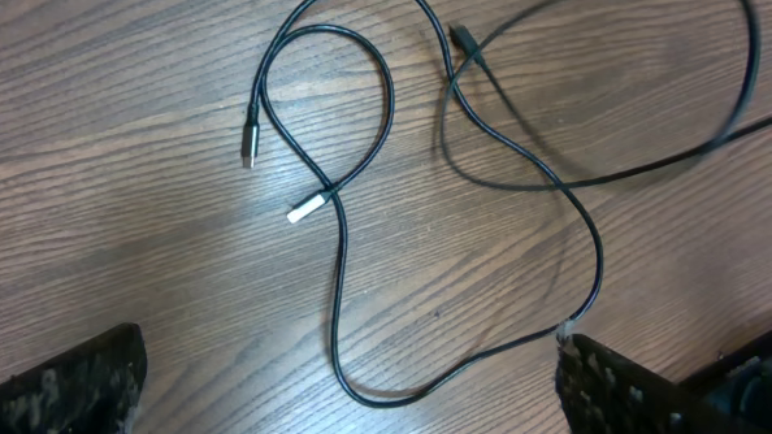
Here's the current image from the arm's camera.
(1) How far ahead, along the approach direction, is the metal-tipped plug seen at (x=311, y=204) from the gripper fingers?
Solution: ~19.5cm.
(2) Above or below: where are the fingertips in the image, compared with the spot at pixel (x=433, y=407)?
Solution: Above.
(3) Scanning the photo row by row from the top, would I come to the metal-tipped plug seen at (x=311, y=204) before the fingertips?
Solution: Yes.
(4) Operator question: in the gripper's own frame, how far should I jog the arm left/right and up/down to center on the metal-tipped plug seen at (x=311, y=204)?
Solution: 3.2cm left / 6.1cm down.
